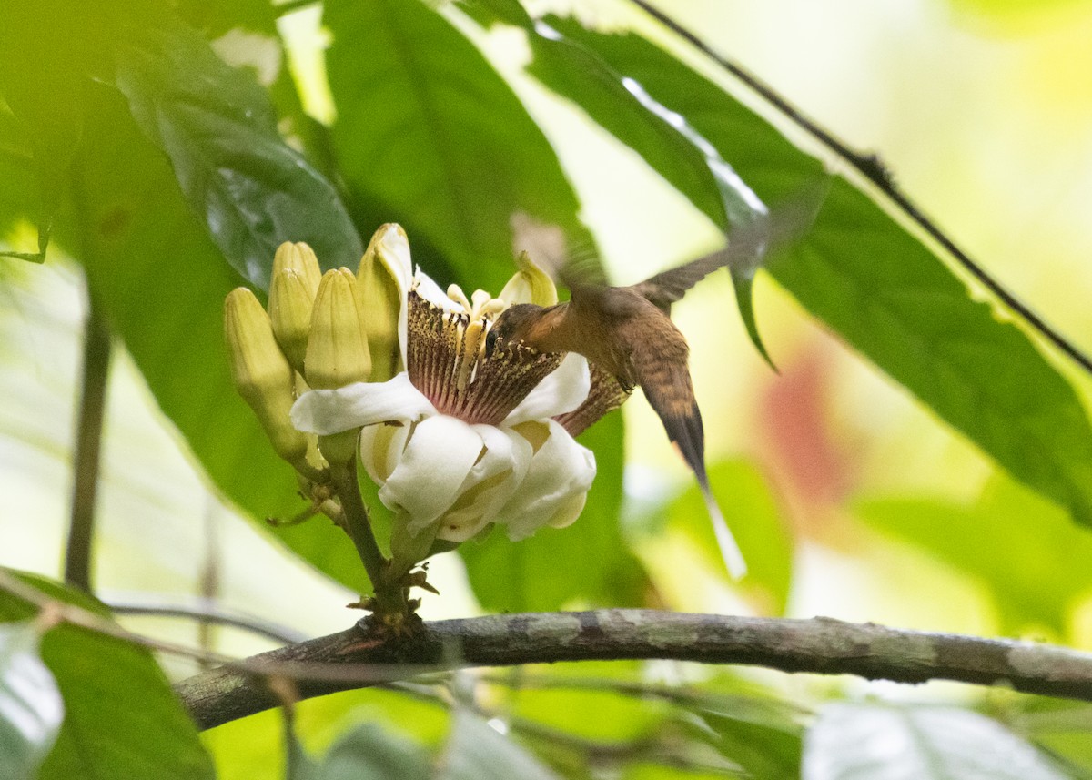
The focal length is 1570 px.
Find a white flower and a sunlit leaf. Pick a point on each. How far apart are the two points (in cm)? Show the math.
White flower: pixel (465, 415), depth ≈ 42.0 cm
Sunlit leaf: pixel (185, 323), depth ≈ 50.8 cm
Difference across the image ≈ 9.9 cm
Depth difference = 50.8 - 42.0 = 8.8 cm
Straight-line distance = sqrt(difference across the image^2 + depth difference^2) = sqrt(9.9^2 + 8.8^2) = 13.2 cm
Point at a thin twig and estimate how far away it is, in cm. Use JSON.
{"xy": [88, 448], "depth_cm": 52.3}
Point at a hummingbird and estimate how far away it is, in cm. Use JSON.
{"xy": [653, 337], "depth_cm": 46.7}
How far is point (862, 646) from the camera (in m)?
0.416
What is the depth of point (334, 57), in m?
0.536
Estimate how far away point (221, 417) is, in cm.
51.5
